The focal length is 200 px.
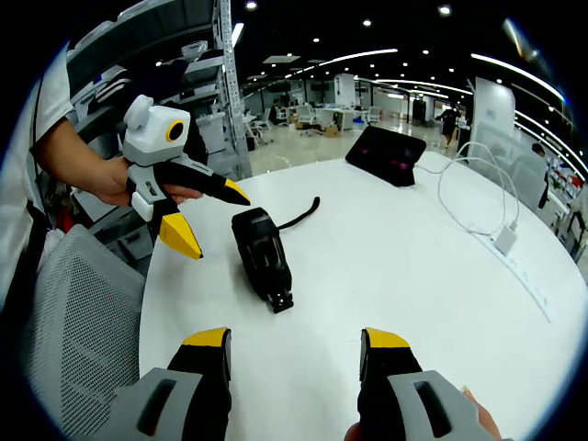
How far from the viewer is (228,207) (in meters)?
0.402

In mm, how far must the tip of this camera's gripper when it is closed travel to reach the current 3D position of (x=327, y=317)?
79

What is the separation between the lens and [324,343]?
0.170 m

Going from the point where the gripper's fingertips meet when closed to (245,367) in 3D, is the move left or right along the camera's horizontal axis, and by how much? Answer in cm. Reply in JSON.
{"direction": "left", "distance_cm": 5.4}

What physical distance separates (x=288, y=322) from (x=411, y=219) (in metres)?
0.277

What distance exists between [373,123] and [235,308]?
504.0 centimetres

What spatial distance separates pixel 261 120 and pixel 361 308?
17.634ft

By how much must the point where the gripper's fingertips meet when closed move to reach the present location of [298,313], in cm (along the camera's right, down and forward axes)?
(-0.2, 2.6, 7.5)

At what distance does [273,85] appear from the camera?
4.328 m

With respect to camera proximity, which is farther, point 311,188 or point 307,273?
point 311,188

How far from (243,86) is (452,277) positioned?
19.730 ft

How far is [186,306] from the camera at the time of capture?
0.691ft

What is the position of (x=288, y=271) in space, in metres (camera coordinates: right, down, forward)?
(-0.010, 0.042, 0.211)

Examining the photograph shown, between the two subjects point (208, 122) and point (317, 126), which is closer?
point (208, 122)

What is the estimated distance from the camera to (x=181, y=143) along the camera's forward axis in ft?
0.608

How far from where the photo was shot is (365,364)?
0.072m

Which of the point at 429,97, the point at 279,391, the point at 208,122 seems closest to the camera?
the point at 279,391

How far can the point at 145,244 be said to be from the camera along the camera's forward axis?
107.9cm

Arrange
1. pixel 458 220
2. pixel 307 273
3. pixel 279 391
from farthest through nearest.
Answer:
pixel 458 220 > pixel 307 273 > pixel 279 391

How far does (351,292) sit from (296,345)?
89 millimetres

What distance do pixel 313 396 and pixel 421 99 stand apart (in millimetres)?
6584

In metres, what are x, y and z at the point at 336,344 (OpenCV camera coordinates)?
(0.040, 0.110, 0.168)

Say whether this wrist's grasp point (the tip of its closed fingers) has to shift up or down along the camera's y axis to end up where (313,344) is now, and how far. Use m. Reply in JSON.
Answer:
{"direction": "down", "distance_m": 0.049}

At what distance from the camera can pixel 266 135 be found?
4091mm

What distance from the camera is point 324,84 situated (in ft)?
14.668

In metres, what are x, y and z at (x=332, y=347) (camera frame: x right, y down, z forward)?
(0.035, 0.112, 0.166)

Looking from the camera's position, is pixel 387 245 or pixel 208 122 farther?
pixel 208 122
